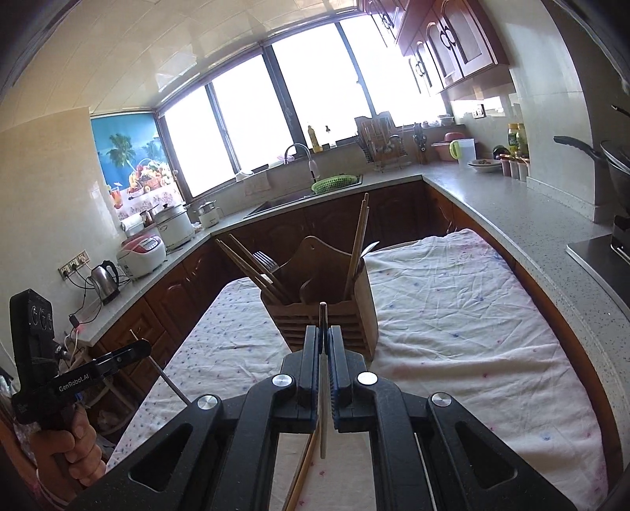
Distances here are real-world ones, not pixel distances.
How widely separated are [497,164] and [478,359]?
101.5 cm

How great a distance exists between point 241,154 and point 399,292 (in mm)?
2079

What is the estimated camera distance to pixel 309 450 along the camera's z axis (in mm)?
237

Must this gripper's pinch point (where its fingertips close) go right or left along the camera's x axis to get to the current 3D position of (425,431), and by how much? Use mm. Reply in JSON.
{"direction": "right", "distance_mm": 33}

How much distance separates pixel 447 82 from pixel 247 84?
1.69 metres

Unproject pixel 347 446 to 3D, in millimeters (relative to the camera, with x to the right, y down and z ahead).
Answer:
(33, 211, 232)

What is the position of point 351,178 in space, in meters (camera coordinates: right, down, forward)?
(0.186, -0.555, 1.390)

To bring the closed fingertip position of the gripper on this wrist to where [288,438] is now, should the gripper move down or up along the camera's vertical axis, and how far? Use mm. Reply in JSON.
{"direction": "down", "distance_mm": 185}

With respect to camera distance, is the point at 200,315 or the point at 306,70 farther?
the point at 306,70

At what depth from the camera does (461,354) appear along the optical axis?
0.943 feet

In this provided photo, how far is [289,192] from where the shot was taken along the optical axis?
6.101 feet

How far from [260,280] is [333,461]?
267mm

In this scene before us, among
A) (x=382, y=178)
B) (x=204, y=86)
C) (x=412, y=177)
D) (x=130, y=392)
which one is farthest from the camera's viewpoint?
(x=204, y=86)

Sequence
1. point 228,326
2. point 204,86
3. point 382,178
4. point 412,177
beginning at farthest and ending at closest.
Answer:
point 204,86 > point 382,178 > point 412,177 > point 228,326

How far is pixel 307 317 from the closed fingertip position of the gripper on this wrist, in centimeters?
21.2

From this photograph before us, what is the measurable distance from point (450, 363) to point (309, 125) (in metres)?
1.83

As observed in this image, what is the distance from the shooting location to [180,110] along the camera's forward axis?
1.77 meters

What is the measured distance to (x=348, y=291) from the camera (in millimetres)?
307

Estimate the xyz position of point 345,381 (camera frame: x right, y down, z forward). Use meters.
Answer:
(0.009, 0.039, 0.078)

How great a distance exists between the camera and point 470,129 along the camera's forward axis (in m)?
1.29

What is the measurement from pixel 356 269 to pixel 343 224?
1108mm

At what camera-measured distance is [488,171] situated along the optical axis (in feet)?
2.83

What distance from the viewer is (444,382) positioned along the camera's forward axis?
0.863ft

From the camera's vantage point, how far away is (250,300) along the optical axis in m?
0.63

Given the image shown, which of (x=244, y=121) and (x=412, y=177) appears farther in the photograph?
(x=244, y=121)

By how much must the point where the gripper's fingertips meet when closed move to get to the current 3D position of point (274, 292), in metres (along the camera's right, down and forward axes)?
(-0.070, -0.003, 0.229)

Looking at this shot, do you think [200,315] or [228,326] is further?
[200,315]
